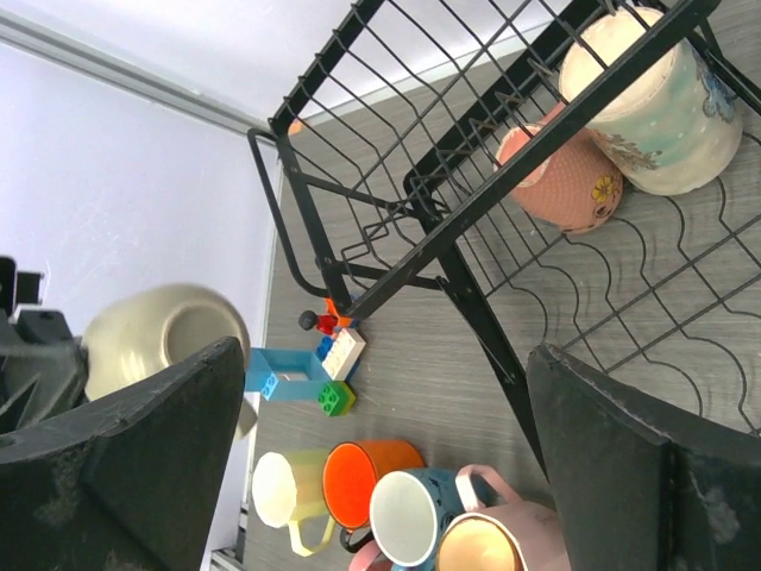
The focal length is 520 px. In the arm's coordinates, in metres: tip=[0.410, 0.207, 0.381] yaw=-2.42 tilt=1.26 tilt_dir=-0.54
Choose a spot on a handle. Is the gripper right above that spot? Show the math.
Handle: at (479, 470)
Spot straight below the gripper: (691, 400)
Offset right in the picture ~ -0.161 m
Offset up in the picture ~ -0.056 m
Picture right, in the arm's axes = (cos(yaw), sin(yaw)) = (cos(-2.42), sin(-2.42)) = (-0.751, -0.661)
Picture up, in the arm's axes = (-sin(yaw), cos(yaw)) = (0.661, -0.751)
Move = offset right * picture right + offset up * picture up = -0.161 * (-0.751, -0.661) + (-0.056) * (0.661, -0.751) = (0.084, 0.148) m
Goal = tip + move = (0.410, 0.207) + (0.084, 0.148) = (0.494, 0.355) m
Length of the move = sqrt(0.084**2 + 0.148**2) = 0.170 m
Lined up (within 0.02 m)? 0.170 >= 0.02, so no
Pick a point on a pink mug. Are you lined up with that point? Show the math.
Pink mug: at (503, 538)
Spot straight below the gripper: (691, 400)
Offset right in the picture ~ -0.120 m
Offset up in the picture ~ -0.101 m
Picture right, in the arm's axes = (cos(yaw), sin(yaw)) = (cos(-2.42), sin(-2.42)) = (-0.751, -0.661)
Picture up, in the arm's axes = (-sin(yaw), cos(yaw)) = (0.661, -0.751)
Move = offset right * picture right + offset up * picture up = -0.120 * (-0.751, -0.661) + (-0.101) * (0.661, -0.751) = (0.023, 0.155) m
Goal = tip + move = (0.410, 0.207) + (0.023, 0.155) = (0.433, 0.362) m
Length of the move = sqrt(0.023**2 + 0.155**2) = 0.157 m
Lined up (within 0.02 m)? 0.157 >= 0.02, so no
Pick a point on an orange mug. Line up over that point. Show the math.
Orange mug: at (364, 460)
Spot straight below the gripper: (691, 400)
Offset right in the picture ~ -0.306 m
Offset up in the picture ~ -0.054 m
Picture right, in the arm's axes = (cos(yaw), sin(yaw)) = (cos(-2.42), sin(-2.42)) = (-0.751, -0.661)
Picture up, in the arm's axes = (-sin(yaw), cos(yaw)) = (0.661, -0.751)
Move = offset right * picture right + offset up * picture up = -0.306 * (-0.751, -0.661) + (-0.054) * (0.661, -0.751) = (0.194, 0.243) m
Goal = tip + move = (0.410, 0.207) + (0.194, 0.243) = (0.604, 0.450) m
Length of the move = sqrt(0.194**2 + 0.243**2) = 0.311 m
Lined up before moving (within 0.02 m)? 0.311 >= 0.02, so no
